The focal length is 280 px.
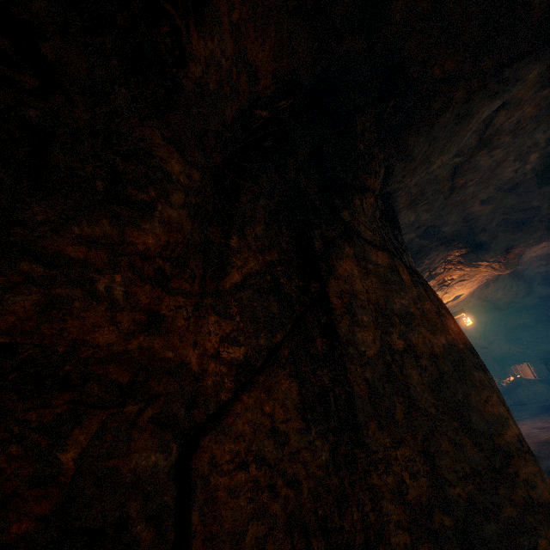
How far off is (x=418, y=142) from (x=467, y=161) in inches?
96.9

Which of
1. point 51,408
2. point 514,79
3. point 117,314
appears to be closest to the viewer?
point 51,408

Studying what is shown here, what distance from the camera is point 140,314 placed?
1155mm

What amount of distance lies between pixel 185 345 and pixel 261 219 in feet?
3.77

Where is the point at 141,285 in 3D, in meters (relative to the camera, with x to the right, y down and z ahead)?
(-0.58, 0.05, 1.20)

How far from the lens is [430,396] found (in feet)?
7.11

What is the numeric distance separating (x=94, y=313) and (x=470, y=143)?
5.47m

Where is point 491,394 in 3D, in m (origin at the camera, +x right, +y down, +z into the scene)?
(1.89, 1.04, 2.39)

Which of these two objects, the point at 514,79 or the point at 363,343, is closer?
the point at 363,343

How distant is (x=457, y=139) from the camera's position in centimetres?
325

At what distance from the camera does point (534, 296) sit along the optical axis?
1491 cm

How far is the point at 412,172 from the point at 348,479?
3466 mm

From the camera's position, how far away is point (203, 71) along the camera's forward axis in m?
1.56

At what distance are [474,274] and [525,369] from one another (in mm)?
11923

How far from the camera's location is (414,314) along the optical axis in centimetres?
255

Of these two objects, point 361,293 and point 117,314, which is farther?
point 361,293

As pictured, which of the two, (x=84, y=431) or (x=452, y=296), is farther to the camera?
(x=452, y=296)

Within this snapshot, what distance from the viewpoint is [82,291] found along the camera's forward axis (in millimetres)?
1053

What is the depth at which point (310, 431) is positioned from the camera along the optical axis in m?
1.66

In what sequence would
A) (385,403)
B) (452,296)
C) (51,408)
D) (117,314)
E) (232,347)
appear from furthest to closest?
(452,296) > (385,403) > (232,347) > (117,314) > (51,408)

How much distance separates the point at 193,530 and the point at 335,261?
6.08 feet

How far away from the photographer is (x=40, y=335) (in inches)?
36.6

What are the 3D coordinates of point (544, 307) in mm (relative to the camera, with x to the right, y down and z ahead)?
(17696, 2117, 18062)
